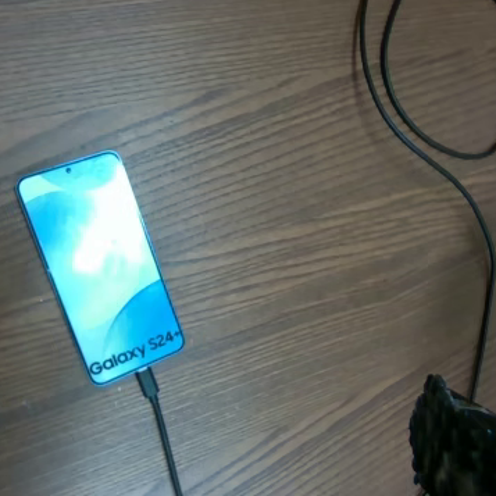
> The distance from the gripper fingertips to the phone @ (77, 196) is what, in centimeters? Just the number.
24.9
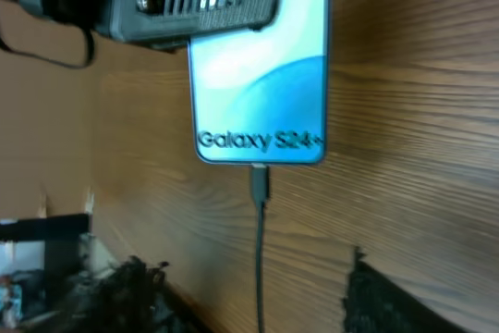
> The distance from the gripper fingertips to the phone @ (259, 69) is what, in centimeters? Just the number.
10.6
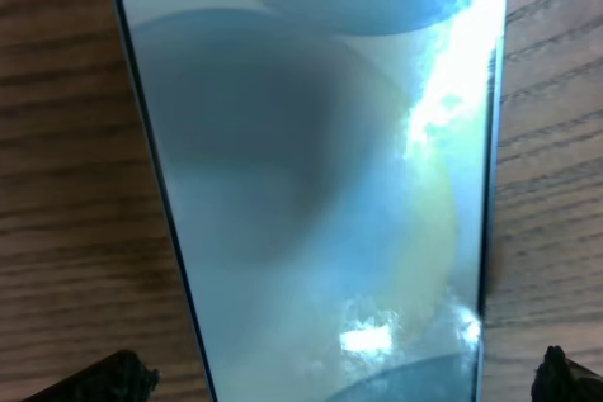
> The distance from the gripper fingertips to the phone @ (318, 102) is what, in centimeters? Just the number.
6.1
